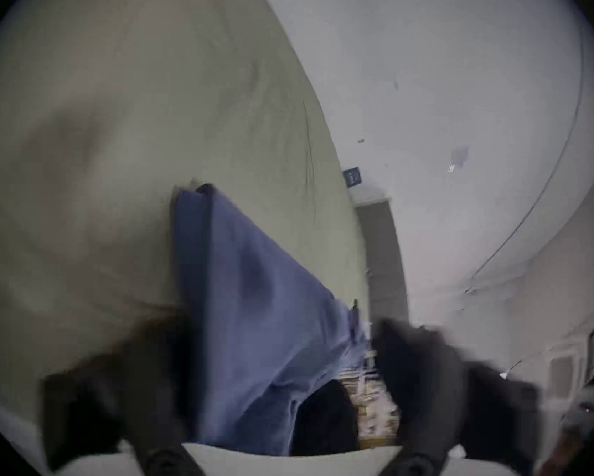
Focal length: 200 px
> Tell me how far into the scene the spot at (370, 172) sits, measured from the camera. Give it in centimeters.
142.1
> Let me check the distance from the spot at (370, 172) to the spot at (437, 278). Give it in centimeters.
338.4
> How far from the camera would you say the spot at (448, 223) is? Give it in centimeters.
190.9
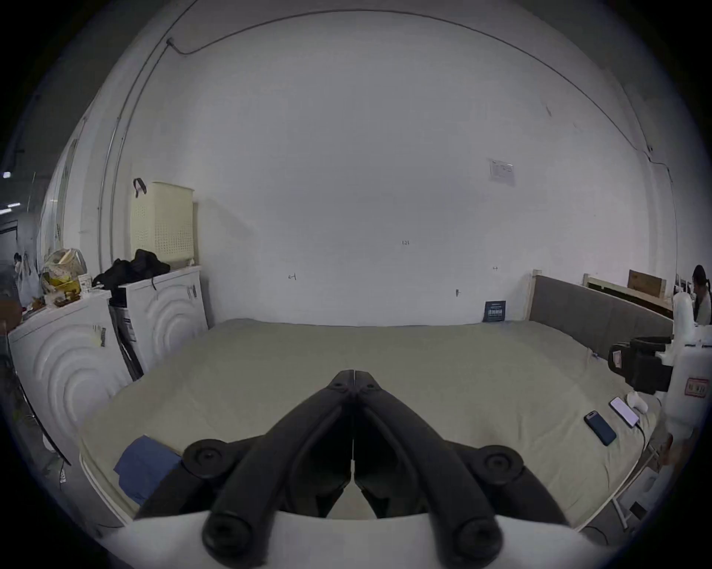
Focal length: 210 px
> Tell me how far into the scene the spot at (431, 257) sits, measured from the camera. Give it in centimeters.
114.3
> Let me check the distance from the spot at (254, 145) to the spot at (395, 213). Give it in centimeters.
97.6
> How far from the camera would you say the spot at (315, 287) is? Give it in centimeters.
118.8
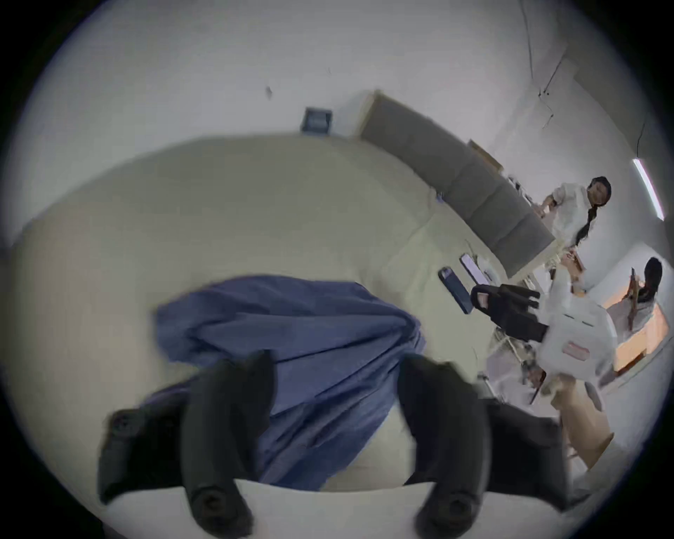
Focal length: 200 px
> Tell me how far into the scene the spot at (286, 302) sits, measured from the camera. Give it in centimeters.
30.7
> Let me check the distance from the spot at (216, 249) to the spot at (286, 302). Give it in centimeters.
17.3
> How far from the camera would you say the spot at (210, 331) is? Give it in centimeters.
23.5
